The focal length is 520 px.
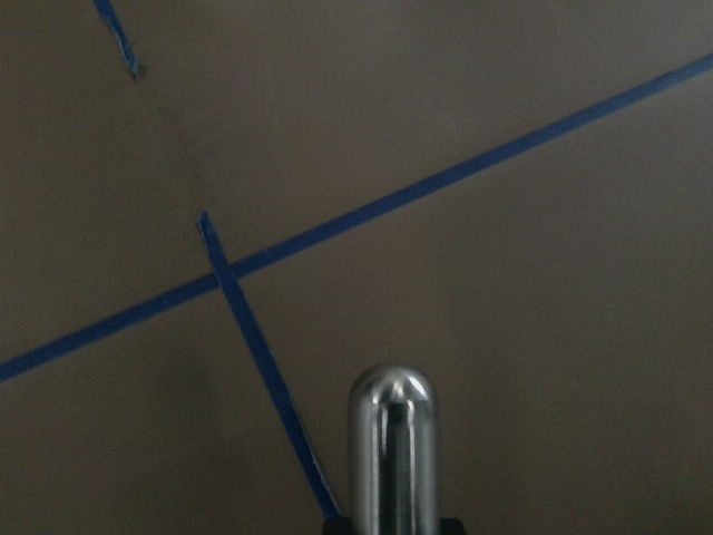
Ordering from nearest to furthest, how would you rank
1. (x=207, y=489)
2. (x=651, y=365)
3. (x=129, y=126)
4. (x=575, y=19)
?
1. (x=207, y=489)
2. (x=651, y=365)
3. (x=129, y=126)
4. (x=575, y=19)

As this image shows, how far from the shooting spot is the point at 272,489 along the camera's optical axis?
0.838 ft

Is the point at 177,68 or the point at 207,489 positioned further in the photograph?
the point at 177,68

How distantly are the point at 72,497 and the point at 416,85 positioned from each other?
298 millimetres

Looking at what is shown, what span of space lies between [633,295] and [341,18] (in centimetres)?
25.1

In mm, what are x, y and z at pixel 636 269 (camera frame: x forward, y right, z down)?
(295, 159, -1)

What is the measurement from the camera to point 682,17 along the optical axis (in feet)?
1.148

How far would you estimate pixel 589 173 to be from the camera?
1.024ft

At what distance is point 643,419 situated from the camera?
0.887ft

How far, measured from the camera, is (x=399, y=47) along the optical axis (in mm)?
337

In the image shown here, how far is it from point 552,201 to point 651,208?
59 millimetres

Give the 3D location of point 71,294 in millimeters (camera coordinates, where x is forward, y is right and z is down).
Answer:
(283, -156, 13)

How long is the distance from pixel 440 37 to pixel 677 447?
0.278m

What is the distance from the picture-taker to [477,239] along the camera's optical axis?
0.298m

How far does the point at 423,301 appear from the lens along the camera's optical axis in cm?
28.6

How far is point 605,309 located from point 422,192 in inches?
4.77

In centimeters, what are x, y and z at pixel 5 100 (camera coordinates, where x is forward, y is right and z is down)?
(31.8, -21.7, -10.5)

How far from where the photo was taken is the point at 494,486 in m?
0.259

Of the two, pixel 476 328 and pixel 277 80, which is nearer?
pixel 476 328

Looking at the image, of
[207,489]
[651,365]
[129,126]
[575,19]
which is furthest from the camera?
[575,19]

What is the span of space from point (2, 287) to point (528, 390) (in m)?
0.290

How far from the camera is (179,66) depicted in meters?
0.328

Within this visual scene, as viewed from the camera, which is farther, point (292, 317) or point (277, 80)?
point (277, 80)
